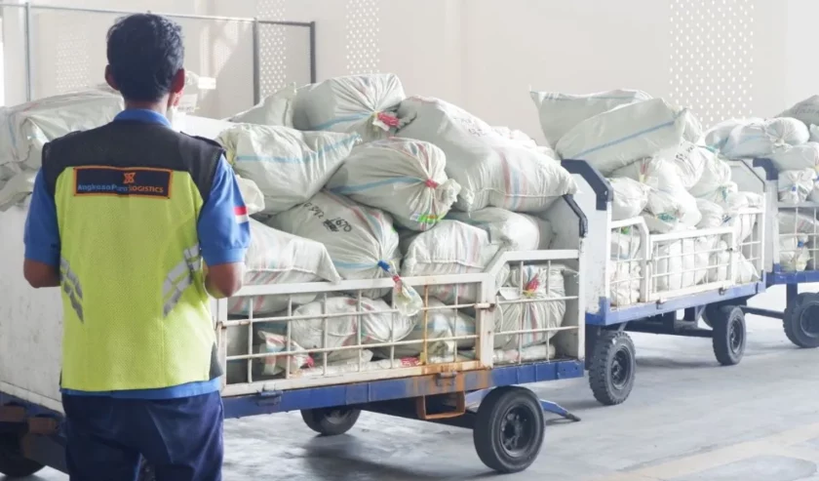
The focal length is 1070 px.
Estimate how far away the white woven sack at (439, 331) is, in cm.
398.4
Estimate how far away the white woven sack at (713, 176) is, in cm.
675.8
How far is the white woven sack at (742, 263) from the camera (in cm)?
662.9
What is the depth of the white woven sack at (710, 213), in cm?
650.4
